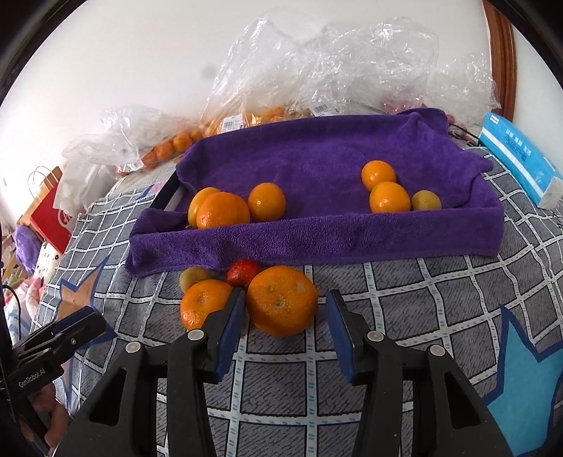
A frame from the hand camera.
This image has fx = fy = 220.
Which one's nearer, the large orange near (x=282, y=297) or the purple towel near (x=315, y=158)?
The large orange.
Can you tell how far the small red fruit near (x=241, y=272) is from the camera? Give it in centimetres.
14 centimetres.
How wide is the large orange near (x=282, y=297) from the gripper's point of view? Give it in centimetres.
4 centimetres.
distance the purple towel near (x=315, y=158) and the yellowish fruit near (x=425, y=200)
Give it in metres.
0.14 metres.
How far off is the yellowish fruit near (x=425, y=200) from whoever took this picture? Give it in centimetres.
14 centimetres.
